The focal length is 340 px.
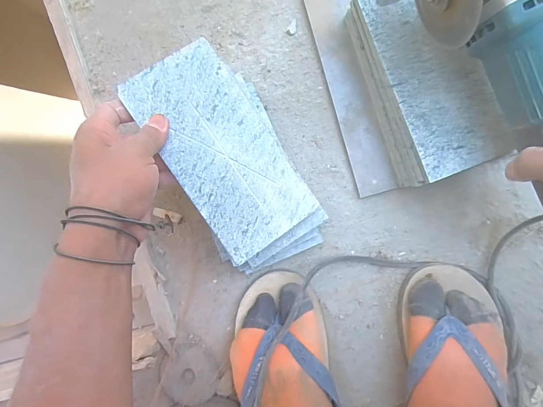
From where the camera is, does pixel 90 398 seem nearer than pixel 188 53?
Yes

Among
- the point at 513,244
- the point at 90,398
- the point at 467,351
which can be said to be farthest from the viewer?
the point at 513,244

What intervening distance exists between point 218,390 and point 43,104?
1.59 metres

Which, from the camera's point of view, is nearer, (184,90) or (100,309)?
(100,309)

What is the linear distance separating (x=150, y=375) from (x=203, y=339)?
0.305 feet

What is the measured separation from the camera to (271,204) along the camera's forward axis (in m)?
0.33

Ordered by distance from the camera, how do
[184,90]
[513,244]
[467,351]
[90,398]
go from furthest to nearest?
[513,244]
[467,351]
[184,90]
[90,398]

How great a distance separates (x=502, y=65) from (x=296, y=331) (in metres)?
0.31

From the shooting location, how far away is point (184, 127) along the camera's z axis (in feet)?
1.04

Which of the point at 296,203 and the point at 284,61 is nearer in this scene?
the point at 296,203

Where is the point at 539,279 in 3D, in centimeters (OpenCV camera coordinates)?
(30.5, 8.7, 38.5)

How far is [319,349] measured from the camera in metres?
0.38

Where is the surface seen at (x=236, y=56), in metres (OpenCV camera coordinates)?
(-0.040, -0.173, 0.396)

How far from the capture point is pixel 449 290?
1.250ft

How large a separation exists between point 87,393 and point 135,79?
9.90 inches

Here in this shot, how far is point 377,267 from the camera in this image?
405 mm

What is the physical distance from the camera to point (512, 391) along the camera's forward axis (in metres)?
0.39

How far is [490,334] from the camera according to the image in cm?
36.0

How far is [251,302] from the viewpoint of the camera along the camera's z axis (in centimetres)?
40.5

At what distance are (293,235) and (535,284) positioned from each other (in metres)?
0.28

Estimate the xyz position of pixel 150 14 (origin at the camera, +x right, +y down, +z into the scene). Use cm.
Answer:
(-14.4, -22.5, 40.2)

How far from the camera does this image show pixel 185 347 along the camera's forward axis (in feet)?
1.38

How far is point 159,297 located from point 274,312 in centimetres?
14.4
